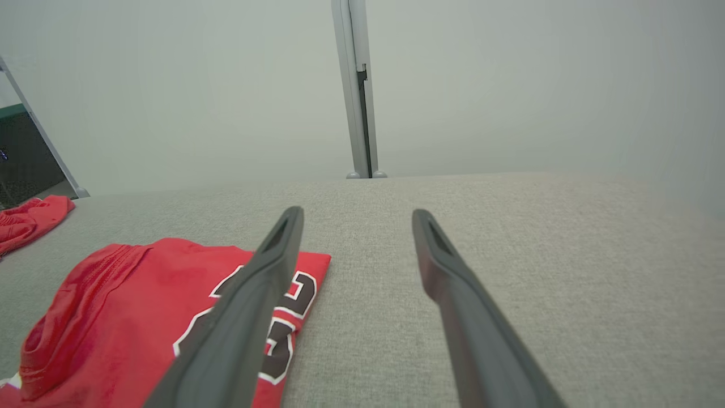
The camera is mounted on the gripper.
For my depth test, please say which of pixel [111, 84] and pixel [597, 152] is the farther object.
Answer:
Pixel [111, 84], it's more distant.
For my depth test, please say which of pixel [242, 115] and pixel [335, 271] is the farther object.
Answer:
Pixel [242, 115], it's more distant.
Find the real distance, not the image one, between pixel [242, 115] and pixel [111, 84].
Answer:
Looks like 373 millimetres.
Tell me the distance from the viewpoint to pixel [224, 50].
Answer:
620 millimetres, roughly.
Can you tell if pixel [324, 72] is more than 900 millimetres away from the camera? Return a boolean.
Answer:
false
